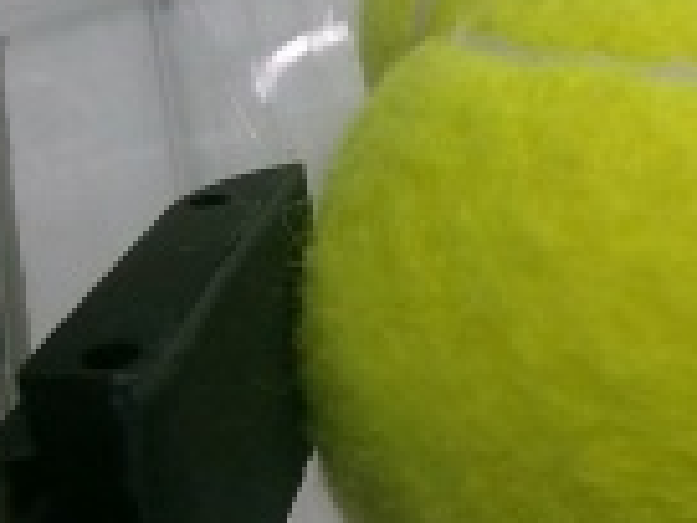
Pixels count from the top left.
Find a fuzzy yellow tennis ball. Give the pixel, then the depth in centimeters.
x=689, y=330, 7.7 cm

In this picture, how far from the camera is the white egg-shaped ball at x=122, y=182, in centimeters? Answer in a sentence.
I can't spot any white egg-shaped ball.

